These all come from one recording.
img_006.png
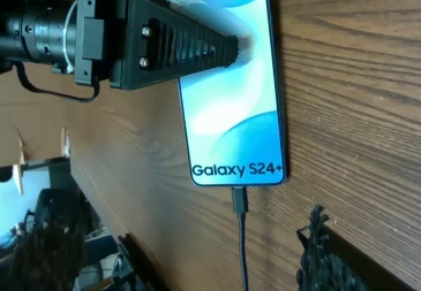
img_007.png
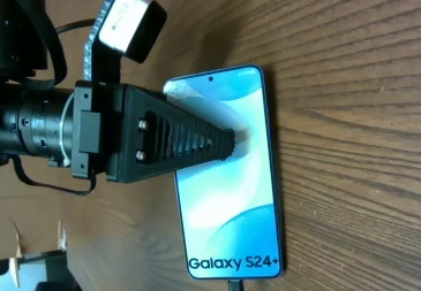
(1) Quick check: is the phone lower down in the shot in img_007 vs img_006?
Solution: yes
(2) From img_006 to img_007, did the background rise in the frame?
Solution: no
